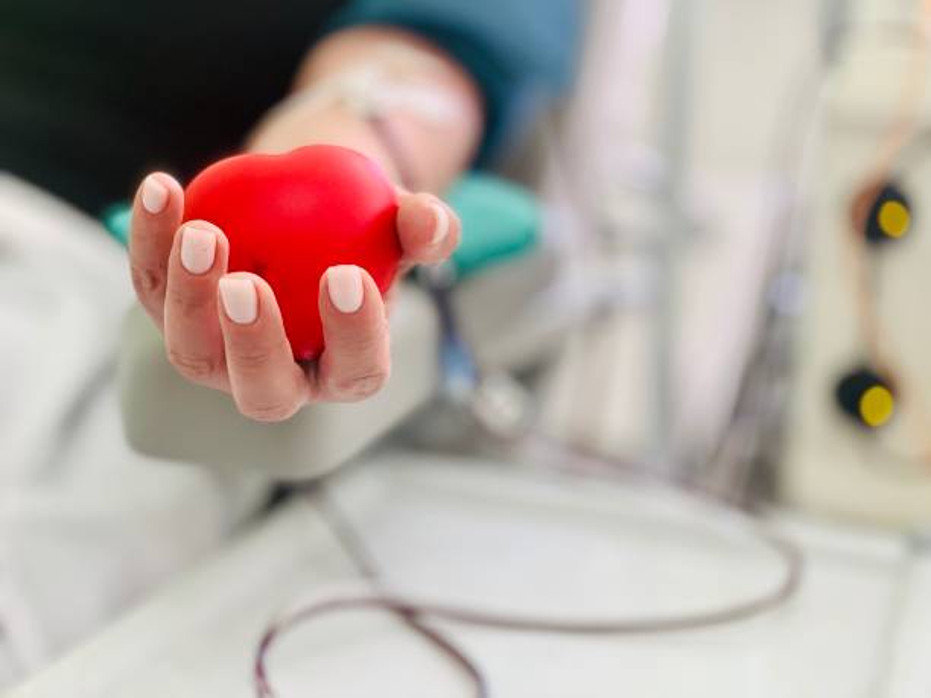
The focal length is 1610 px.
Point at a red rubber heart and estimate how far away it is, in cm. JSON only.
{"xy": [300, 225], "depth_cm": 51.2}
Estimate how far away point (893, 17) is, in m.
0.75
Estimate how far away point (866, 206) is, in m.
0.71
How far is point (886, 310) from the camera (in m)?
0.72
